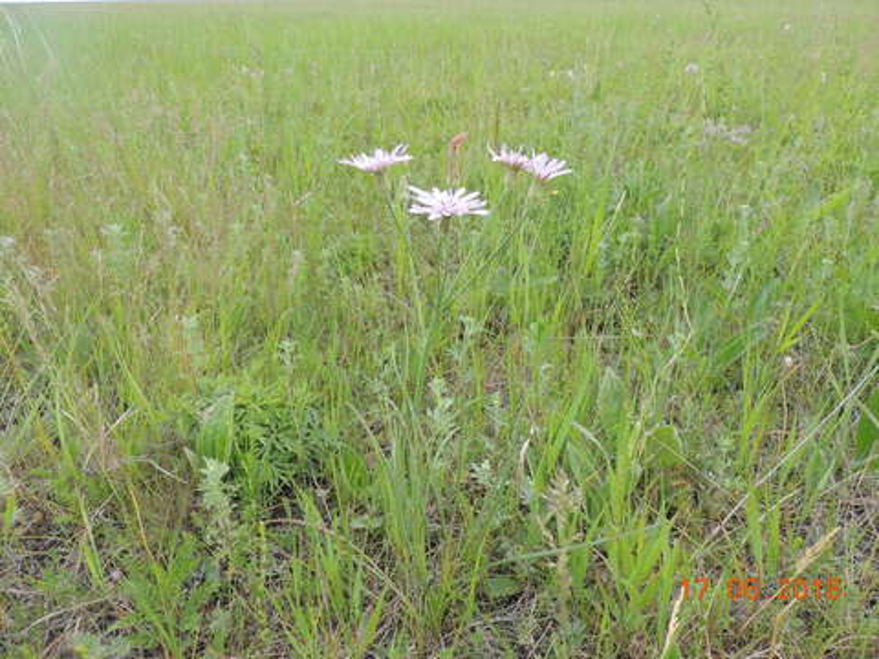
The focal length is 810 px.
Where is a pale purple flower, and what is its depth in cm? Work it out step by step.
Location: (445, 204)
Opposite edges: (414, 202), (488, 209)
Span in the image = sqrt((488 - 414)^2 + (209 - 202)^2) = 74 px
True span: about 4.4 cm
Depth = focal length * true span / span in the image = 810 * 4.4 / 74 = 48.2 cm
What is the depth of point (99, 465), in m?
0.495
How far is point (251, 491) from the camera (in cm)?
48.8
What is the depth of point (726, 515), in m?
0.488
